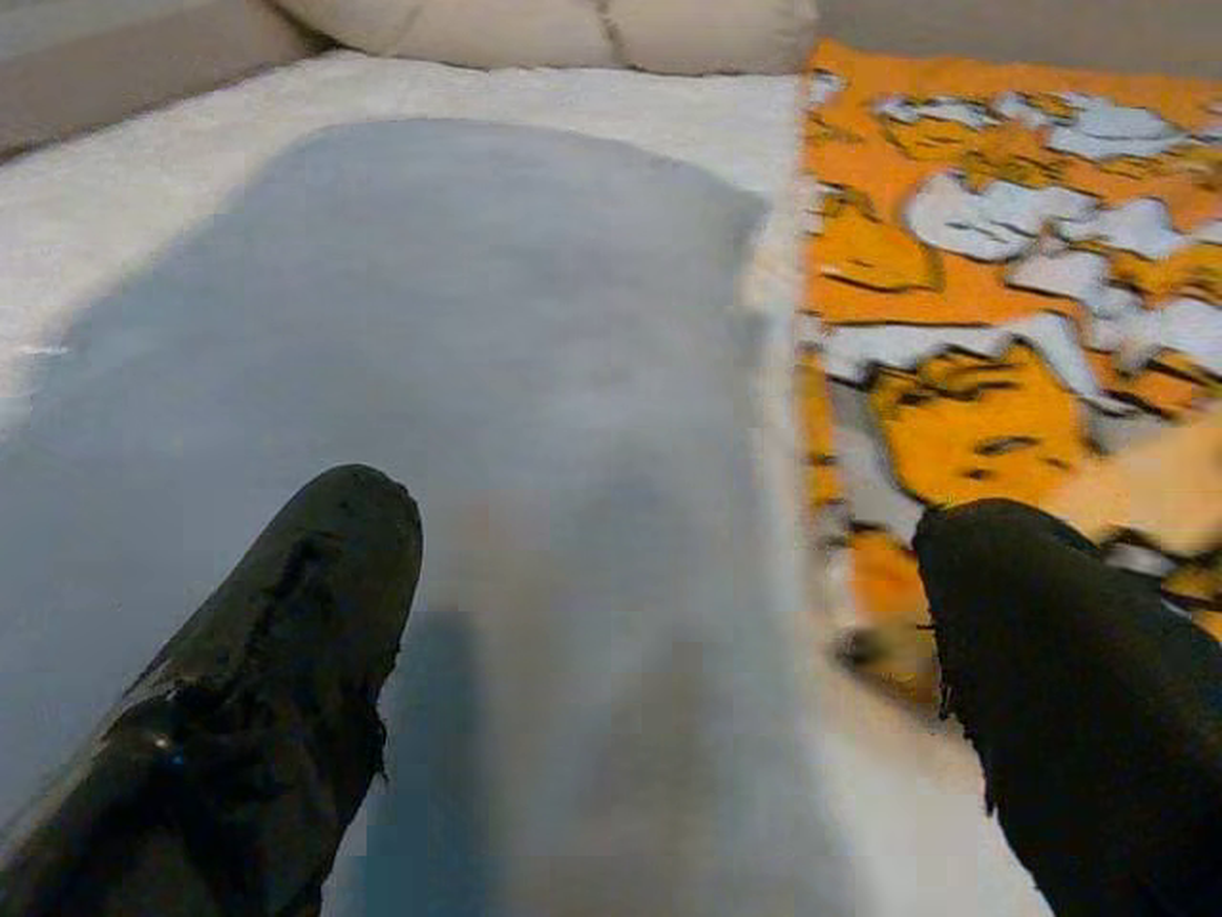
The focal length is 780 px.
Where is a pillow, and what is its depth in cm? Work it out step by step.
Pixel: (669, 37)
Edges: (333, 37), (812, 37)
Span in the image = 812 - 333 = 479 px
True span ≈ 63.0 cm
Distance from the camera = focal length · true span / span in the image = 780 · 63.0 / 479 = 102.6 cm
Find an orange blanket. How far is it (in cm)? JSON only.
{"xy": [1012, 316], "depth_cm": 45.0}
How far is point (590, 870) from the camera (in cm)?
11.6
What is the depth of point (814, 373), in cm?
41.5
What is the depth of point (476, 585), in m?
0.130
